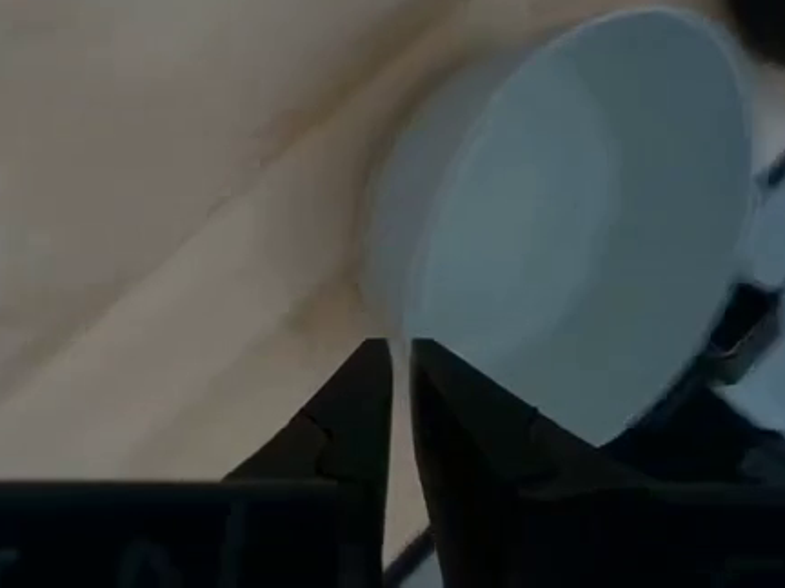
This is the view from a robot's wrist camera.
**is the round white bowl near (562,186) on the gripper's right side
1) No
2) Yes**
2) Yes

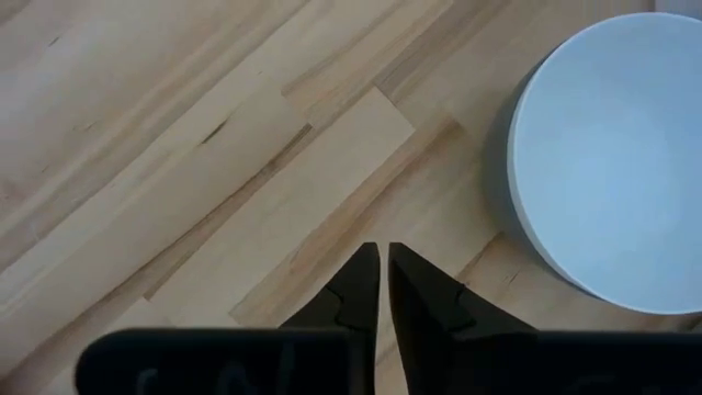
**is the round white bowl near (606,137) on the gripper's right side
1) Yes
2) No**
1) Yes

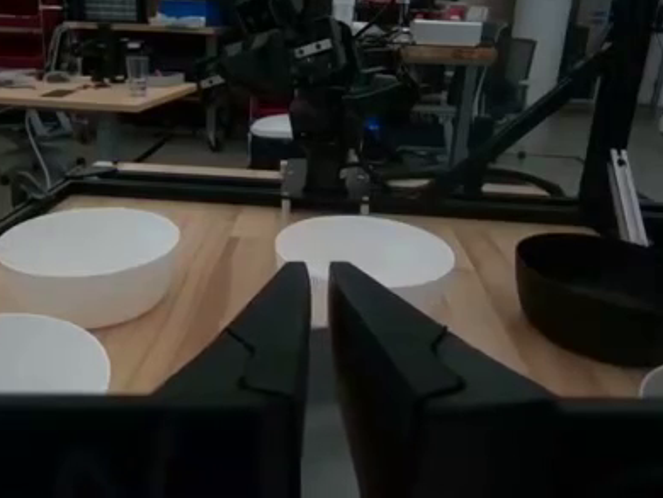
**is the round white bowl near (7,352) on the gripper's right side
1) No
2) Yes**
1) No

